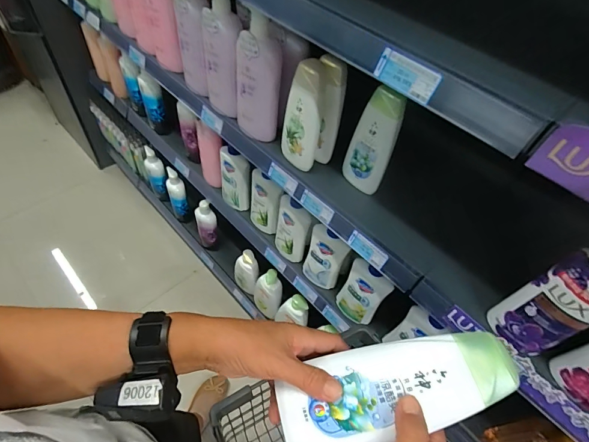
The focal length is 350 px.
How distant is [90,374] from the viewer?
1.031 feet

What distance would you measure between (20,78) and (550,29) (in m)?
2.597

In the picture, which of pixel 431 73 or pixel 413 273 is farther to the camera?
pixel 413 273

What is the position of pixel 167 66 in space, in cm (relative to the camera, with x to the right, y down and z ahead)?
(-34.2, -41.3, 93.5)

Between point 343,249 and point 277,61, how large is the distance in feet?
1.360

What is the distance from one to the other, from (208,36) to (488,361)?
0.711 meters

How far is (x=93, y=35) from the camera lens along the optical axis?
1251 mm

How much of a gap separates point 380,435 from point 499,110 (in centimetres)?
35.0

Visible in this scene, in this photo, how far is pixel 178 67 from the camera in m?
0.892

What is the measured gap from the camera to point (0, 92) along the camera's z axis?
6.953 ft

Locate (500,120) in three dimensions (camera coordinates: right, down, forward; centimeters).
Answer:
(22.2, -10.8, 39.1)

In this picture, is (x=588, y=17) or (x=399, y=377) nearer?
(x=399, y=377)

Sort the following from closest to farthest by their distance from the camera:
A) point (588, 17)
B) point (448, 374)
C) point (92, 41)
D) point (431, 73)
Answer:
point (448, 374) → point (431, 73) → point (588, 17) → point (92, 41)

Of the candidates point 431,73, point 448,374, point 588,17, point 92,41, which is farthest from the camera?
point 92,41

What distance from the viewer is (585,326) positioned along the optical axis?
0.465 metres

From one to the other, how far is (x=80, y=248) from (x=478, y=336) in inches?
97.40

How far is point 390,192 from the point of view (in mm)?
822

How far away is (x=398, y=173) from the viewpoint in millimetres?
796

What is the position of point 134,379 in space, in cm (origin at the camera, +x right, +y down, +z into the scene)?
(-14.4, 14.3, 30.5)

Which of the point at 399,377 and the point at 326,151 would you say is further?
the point at 326,151

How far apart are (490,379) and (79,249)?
2500 mm

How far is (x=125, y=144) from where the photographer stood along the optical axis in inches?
56.17

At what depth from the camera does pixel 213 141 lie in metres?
0.967
